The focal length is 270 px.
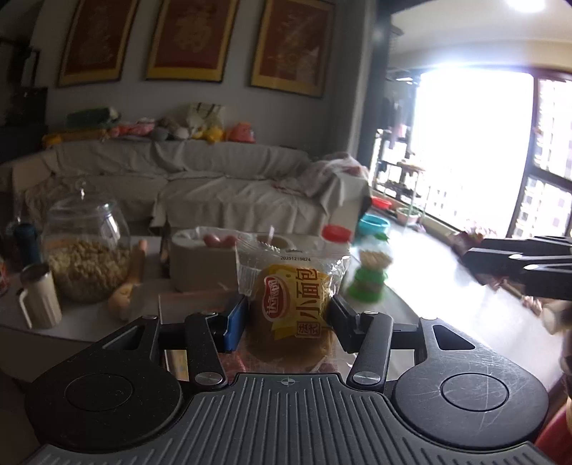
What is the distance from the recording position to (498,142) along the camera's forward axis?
2036mm

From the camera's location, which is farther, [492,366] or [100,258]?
[100,258]

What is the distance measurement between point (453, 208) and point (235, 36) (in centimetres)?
293.6

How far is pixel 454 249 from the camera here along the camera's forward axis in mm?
2587

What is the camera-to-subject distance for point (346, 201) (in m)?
1.745

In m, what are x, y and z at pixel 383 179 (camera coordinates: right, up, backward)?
(1.434, 0.862, -3.767)

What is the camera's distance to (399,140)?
3.101 m

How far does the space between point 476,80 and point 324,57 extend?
5.998 feet

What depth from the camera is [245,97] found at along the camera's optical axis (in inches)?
79.45

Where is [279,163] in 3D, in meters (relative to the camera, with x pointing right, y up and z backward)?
(-0.065, 0.592, -2.121)

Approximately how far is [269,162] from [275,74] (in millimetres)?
806

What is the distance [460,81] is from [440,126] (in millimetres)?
672

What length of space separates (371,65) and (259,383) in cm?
245.4

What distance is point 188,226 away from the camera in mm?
1467

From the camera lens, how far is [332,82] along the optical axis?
2.126m

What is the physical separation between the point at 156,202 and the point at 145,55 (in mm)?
1405

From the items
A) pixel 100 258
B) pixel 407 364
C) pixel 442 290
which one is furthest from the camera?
pixel 442 290

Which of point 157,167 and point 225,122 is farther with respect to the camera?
point 225,122

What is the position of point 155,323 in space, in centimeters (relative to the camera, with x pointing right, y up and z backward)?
(-4.8, -3.2, -8.5)

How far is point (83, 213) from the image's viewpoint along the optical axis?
50.5 centimetres

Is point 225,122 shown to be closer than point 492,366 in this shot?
No

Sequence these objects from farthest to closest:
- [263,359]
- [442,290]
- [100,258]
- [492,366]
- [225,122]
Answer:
[225,122], [442,290], [100,258], [263,359], [492,366]

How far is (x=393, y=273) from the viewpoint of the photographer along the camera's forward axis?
1945 millimetres
